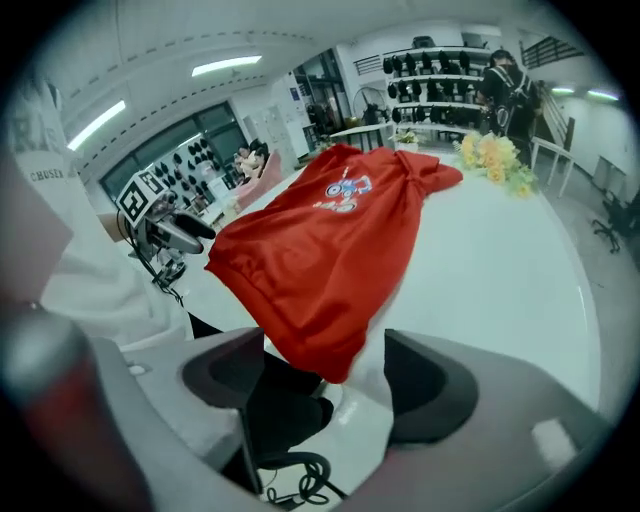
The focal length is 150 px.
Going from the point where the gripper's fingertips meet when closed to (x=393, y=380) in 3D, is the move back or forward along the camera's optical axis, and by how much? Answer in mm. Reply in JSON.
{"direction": "back", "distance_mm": 45}

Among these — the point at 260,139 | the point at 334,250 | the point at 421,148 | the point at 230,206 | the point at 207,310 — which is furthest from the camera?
the point at 260,139

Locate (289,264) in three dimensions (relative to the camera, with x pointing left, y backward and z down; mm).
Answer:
(40, -197, 11)

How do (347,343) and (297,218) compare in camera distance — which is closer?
(347,343)

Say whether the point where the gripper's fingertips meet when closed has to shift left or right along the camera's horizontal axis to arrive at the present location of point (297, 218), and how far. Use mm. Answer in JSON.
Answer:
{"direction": "left", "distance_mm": 32}

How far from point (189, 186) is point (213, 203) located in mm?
739

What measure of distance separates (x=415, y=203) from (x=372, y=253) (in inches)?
4.42

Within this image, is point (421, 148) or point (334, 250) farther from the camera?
point (421, 148)

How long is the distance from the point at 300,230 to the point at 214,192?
3.76m

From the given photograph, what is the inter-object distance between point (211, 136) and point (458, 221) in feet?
15.89

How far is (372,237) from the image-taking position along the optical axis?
0.589 ft

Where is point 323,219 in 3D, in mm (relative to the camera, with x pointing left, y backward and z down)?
(-6, -231, -58)

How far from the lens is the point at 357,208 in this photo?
223 millimetres

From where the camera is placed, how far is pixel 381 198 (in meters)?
0.21

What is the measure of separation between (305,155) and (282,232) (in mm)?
4940

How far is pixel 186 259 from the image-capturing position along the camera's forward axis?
2.48 m

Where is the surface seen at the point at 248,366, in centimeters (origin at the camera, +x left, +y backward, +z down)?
(3.9, -6.8, 6.1)

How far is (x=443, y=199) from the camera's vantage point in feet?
0.67

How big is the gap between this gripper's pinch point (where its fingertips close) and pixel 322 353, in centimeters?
3.9

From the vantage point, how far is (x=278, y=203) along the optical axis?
13.07 inches

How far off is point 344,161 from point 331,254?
11.62 inches

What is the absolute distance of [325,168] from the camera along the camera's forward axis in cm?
35.8

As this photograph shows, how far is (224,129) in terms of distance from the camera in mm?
2823

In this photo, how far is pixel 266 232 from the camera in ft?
0.88

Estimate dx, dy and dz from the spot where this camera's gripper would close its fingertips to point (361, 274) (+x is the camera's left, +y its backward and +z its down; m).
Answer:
(-0.051, -0.049, -0.034)

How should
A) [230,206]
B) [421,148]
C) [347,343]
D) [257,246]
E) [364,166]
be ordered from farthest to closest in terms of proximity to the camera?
[421,148], [230,206], [364,166], [257,246], [347,343]
